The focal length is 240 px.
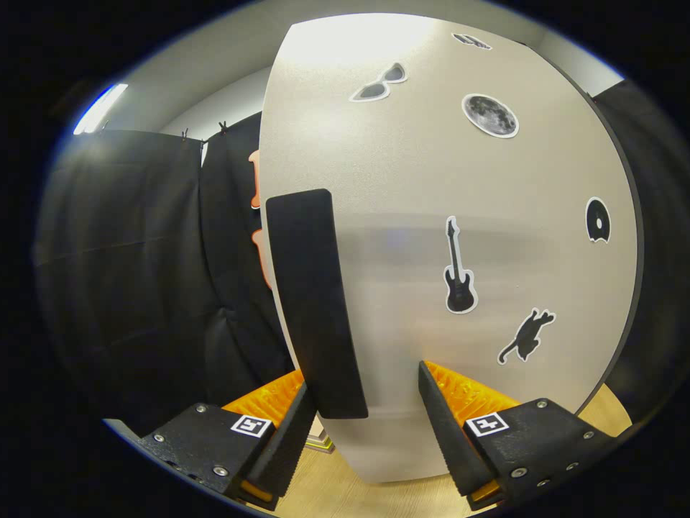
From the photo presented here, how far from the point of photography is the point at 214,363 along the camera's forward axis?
741mm

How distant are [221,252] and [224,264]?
5.6cm

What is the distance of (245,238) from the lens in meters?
0.80

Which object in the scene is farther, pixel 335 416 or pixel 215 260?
pixel 215 260

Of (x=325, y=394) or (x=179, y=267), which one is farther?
(x=179, y=267)

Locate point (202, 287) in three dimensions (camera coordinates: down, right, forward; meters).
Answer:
(0.121, -0.574, 0.812)

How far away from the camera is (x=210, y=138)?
0.92 meters

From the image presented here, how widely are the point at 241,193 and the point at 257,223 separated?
176 mm

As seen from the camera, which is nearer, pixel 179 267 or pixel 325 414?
pixel 325 414

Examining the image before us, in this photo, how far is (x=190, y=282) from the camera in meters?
0.78

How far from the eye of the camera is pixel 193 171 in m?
0.88

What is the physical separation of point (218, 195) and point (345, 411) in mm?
993

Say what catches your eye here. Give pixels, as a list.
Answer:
- light wooden floor (336,489)
- shoe cabinet door (480,180)
- long black handle (313,287)

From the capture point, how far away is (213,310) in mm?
811

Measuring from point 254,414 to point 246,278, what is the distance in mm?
790

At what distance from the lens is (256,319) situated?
797 millimetres

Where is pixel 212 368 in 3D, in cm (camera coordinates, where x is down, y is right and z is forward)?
(48.3, -54.3, 72.9)

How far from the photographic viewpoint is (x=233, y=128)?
86.5cm
